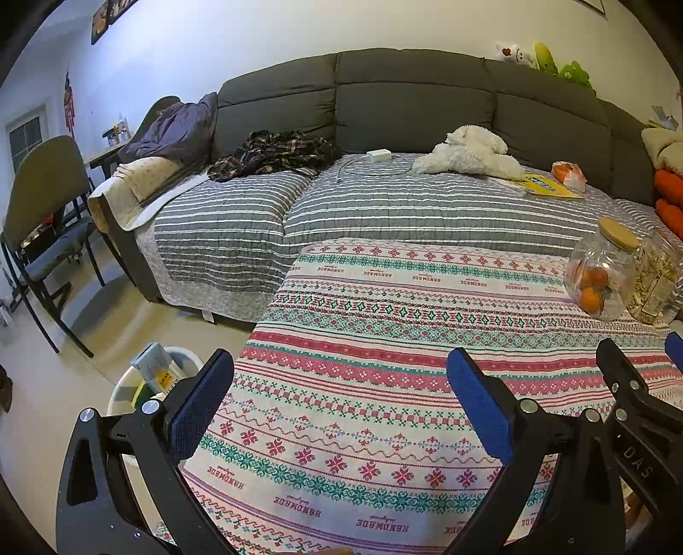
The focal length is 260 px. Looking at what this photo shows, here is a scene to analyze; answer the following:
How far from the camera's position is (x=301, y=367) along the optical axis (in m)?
0.267

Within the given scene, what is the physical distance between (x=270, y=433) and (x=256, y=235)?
39.4 cm

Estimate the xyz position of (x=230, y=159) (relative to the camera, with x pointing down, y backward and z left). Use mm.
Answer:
(-414, -786, 384)

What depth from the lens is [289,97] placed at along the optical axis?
80.8cm

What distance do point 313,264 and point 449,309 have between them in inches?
8.46

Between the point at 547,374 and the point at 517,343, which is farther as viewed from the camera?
the point at 517,343

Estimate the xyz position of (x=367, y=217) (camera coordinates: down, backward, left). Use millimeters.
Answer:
(-109, -458, -46)

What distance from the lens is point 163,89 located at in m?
0.984

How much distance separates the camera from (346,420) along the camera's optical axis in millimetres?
217

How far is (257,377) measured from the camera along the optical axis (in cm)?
26.1

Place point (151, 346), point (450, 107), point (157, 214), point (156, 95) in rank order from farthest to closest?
point (156, 95) > point (450, 107) > point (157, 214) > point (151, 346)

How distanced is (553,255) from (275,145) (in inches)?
31.60

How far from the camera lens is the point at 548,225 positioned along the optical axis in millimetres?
371

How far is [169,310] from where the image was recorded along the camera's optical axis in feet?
2.738

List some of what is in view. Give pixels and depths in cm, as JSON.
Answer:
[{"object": "trash bin", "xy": [128, 380], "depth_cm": 27.3}, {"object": "pale carton-like package", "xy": [154, 367], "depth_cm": 27.4}, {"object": "table", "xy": [384, 384], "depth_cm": 24.4}, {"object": "plaid shirt", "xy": [273, 154], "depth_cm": 68.2}]

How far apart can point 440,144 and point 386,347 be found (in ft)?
2.088

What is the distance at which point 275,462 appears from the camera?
0.185 metres

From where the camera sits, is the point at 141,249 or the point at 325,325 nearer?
the point at 325,325
